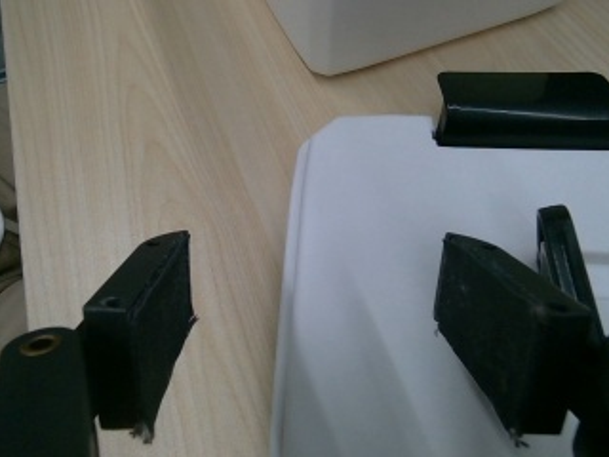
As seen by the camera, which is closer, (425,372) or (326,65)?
(425,372)

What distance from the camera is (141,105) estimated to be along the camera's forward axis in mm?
225

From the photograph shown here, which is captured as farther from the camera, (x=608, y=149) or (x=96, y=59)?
(x=96, y=59)

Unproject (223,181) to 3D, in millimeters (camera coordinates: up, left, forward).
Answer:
(23, 40, 202)

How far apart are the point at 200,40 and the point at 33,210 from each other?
0.137 metres

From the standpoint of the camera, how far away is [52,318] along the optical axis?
0.173 meters

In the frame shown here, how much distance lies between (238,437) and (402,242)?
95mm

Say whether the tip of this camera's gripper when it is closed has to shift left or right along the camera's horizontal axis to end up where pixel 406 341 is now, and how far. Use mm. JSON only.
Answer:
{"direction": "right", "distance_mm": 33}

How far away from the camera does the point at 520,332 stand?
2.95 inches

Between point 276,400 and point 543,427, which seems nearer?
point 543,427

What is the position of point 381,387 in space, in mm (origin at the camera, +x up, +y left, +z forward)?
(-51, -24, 133)

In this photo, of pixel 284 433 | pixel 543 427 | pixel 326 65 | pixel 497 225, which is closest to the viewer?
pixel 543 427

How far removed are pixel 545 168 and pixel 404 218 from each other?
0.059 meters

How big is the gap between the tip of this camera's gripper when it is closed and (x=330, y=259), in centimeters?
4.0

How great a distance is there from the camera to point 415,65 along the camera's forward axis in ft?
0.765

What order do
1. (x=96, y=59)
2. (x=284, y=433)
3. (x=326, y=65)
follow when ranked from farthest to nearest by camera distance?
1. (x=96, y=59)
2. (x=326, y=65)
3. (x=284, y=433)

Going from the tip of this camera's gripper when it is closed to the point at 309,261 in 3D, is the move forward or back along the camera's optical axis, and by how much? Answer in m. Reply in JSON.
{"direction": "forward", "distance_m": 0.039}

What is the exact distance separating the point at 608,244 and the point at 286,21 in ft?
0.613

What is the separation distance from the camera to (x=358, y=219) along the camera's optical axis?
0.159 metres

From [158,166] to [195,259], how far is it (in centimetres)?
5.7

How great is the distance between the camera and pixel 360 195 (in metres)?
0.163

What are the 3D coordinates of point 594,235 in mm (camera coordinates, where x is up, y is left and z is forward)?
(-2, -103, 154)

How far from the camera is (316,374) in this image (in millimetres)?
135

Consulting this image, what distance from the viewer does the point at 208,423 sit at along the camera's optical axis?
0.509 ft

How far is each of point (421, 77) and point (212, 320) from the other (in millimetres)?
168

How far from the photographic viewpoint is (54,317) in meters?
0.173

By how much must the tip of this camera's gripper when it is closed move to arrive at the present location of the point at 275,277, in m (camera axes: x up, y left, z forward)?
(-0.013, 0.013, 0.068)
